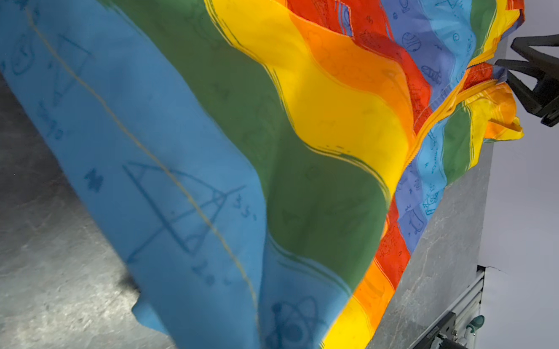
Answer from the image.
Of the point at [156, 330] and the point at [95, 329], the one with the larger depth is the point at [156, 330].
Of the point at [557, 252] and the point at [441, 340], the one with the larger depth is the point at [557, 252].
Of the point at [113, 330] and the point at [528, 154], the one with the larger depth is the point at [528, 154].
